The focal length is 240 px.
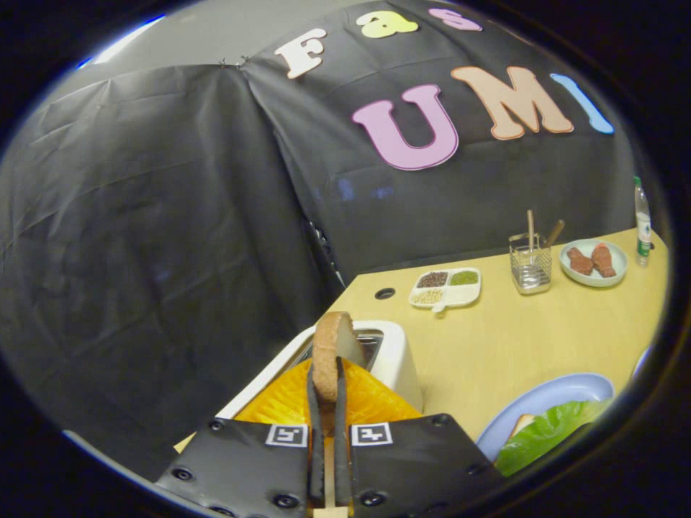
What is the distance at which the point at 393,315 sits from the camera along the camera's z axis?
0.51m

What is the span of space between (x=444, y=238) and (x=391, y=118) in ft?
1.64

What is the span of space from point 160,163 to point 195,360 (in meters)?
0.65

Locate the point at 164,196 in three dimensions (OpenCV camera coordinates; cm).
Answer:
(-48.9, -20.6, 48.5)

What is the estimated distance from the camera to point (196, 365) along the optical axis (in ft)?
1.56

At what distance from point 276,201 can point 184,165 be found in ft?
1.15

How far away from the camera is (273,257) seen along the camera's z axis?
0.75 m

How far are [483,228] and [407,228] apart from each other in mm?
263

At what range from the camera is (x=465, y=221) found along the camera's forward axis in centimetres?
69.6

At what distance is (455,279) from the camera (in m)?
0.53

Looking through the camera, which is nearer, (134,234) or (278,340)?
(134,234)

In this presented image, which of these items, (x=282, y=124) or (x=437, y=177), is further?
(x=282, y=124)

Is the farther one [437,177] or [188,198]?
[437,177]

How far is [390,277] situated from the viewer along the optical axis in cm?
71.5

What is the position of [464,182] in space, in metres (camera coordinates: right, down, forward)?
(0.378, -0.279, 0.644)

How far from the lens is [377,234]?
84.1 cm

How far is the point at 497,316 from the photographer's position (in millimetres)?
366

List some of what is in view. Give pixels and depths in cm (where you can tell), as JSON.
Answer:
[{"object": "pale wooden table", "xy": [511, 338], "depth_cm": 29.9}, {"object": "white toaster", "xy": [392, 356], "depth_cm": 17.4}, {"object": "small white divided dish", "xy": [446, 288], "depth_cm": 51.3}, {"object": "wire-mesh holder", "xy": [531, 267]}, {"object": "white bowl", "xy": [593, 262]}, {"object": "leafy greens", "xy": [543, 432]}]
